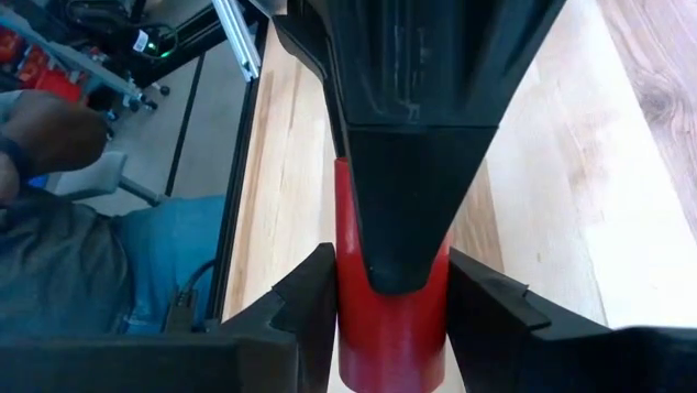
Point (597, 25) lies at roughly 229 mm from the camera.
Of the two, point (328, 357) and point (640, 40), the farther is point (640, 40).
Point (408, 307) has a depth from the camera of 82 mm.
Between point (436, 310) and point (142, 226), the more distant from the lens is point (142, 226).
